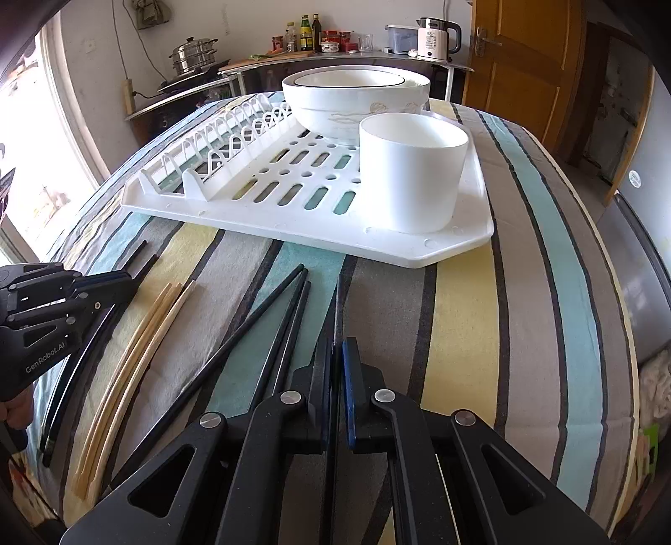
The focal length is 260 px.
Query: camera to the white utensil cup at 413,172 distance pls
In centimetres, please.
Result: 12.2
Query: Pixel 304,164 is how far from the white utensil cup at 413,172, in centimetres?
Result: 13.5
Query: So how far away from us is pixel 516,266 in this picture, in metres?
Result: 0.155
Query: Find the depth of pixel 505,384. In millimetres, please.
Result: 111
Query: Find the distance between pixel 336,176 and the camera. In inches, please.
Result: 8.3
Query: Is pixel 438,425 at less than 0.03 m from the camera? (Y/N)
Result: N
